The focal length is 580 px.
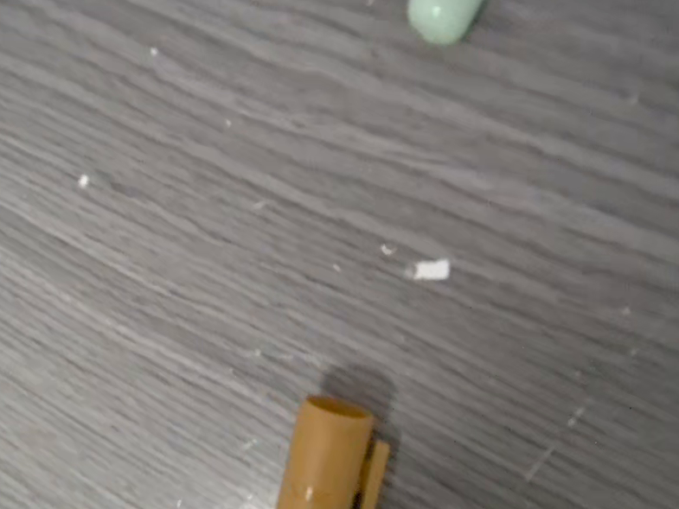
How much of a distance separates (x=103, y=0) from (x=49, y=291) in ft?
0.183

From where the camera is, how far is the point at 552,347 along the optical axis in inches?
3.85

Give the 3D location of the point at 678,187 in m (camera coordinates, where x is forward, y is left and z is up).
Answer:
(0.096, -0.051, 0.008)

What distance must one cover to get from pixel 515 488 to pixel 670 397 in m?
0.027

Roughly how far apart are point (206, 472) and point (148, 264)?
0.135ft

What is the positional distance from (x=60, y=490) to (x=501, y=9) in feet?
0.400

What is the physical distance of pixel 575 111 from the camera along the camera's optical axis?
0.100 m

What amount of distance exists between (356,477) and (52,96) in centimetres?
9.5

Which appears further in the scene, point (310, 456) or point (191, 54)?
point (191, 54)

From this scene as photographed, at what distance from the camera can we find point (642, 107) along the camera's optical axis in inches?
3.86

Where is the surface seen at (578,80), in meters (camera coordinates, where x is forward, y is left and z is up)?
(0.100, -0.037, 0.024)

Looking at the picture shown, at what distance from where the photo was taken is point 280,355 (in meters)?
0.108

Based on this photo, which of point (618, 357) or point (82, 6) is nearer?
point (618, 357)

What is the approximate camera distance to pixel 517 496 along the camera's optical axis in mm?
97

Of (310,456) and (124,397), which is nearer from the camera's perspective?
(310,456)

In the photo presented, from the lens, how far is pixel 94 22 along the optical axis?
122 millimetres

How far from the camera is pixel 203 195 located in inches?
4.49

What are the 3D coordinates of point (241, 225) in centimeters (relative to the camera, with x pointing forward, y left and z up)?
(11.2, 1.9, 0.4)

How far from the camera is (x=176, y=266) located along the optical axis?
4.51 inches

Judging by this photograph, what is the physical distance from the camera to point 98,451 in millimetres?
116
